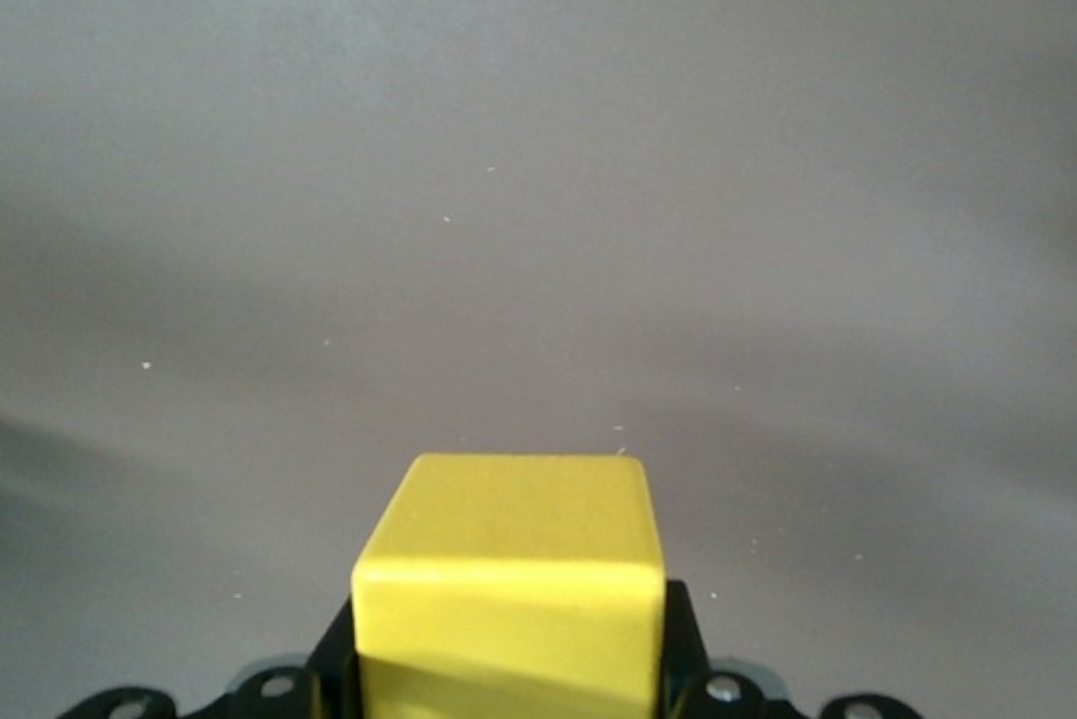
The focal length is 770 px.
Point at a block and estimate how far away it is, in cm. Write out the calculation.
Position in the image: (508, 576)
Endpoints: (357, 635), (661, 635)
Span in the image = 661 - 357 = 304 px
True span ≈ 5.0 cm
Depth = focal length * true span / span in the image = 770 * 5.0 / 304 = 12.7 cm
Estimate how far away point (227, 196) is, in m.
0.396
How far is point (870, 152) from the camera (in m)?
0.371
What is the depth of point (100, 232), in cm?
40.5
